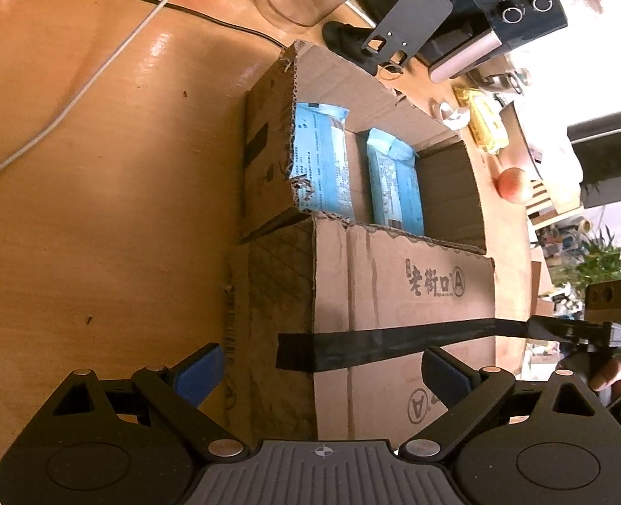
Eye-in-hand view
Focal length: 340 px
1. Let me know the depth of the open cardboard box @ (397, 292).
Roughly 18.7cm.
2. Give me the depth of the appliance @ (482, 27).
Roughly 34.8cm.
3. Give me the depth of pixel (333, 134).
Roughly 26.0cm.
4. Which of the two, pixel (316, 151) or the apple @ (513, 184), is further from the camera?
The apple @ (513, 184).
5. Looking at this photo, what's the depth of the yellow packet @ (482, 121)?
Roughly 53.9cm.
6. In this image, which is closer: pixel (548, 145) or pixel (553, 380)?
Pixel (553, 380).
7. what is distance of pixel (317, 156) to the camera
Roughly 24.7cm.
8. distance camera pixel (436, 256)
Roughly 22.1cm.
